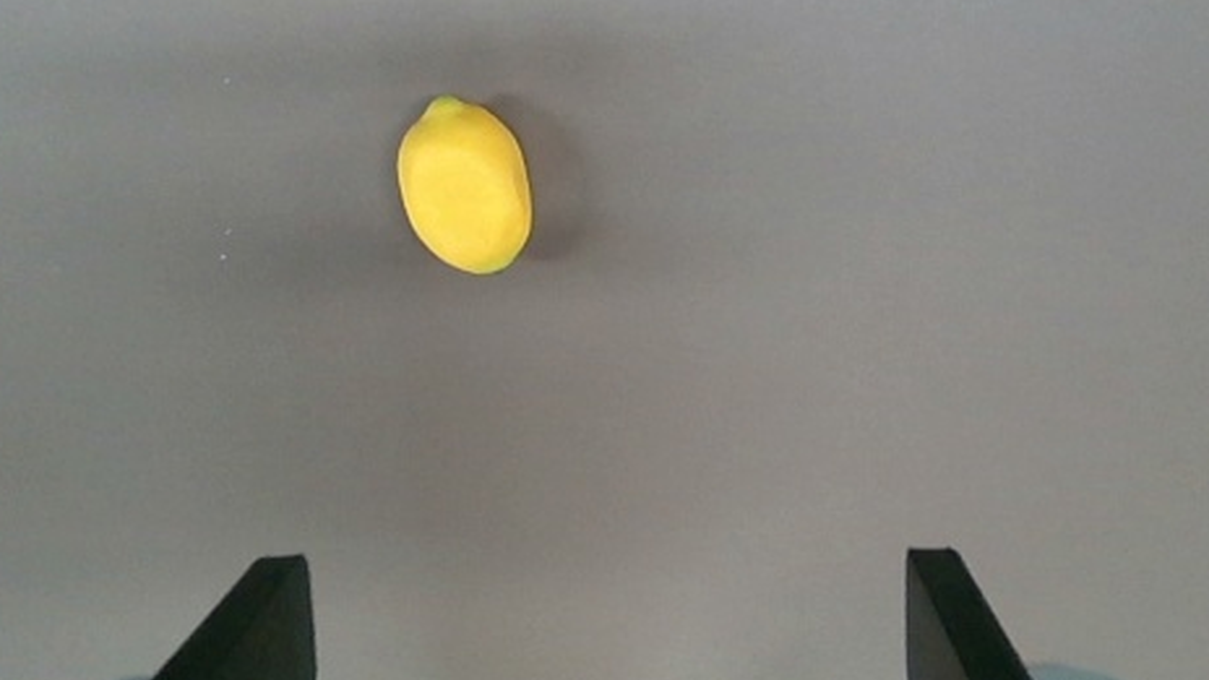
**Could you tell me how long the lemon is in the real world? Tell me briefly.**
Roughly 8.8 cm at its longest.

**How far should the jaws open to grab the lemon? Tell me briefly.**
Best guess: 6.2 cm.

**please estimate depth for the lemon
Tell me briefly.**
About 48.5 cm.

